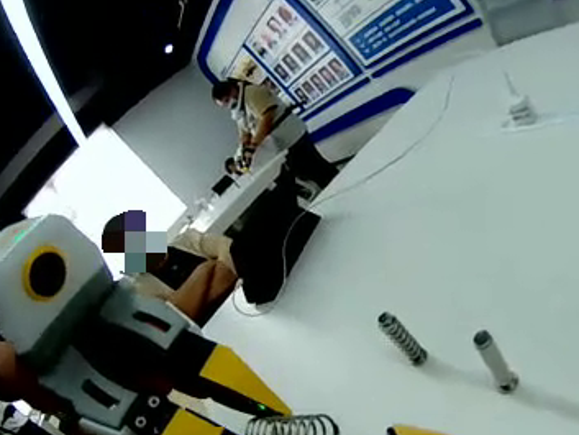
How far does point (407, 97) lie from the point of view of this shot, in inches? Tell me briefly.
Point (407, 97) appears at a camera distance of 105.1 inches.

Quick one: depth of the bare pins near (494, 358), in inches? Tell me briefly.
From the lens, the bare pins near (494, 358) is about 6.4 inches away.

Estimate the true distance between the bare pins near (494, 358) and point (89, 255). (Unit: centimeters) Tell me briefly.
The distance of the bare pins near (494, 358) from point (89, 255) is about 23.5 centimeters.

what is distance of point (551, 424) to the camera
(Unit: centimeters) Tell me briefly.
From the lens, point (551, 424) is about 13.0 centimeters away.

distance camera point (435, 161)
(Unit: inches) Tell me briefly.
From the lens, point (435, 161) is about 21.0 inches away.

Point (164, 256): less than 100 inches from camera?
yes

